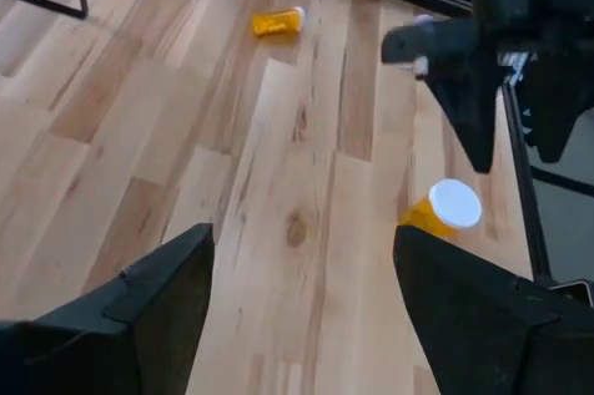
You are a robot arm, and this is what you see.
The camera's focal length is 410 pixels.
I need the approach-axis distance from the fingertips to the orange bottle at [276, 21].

Approx. 42 cm.

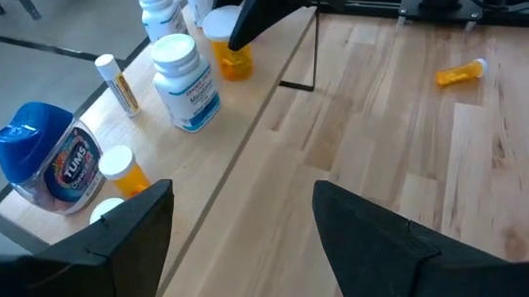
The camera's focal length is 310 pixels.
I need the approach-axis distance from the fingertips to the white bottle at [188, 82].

Approx. 18 cm.

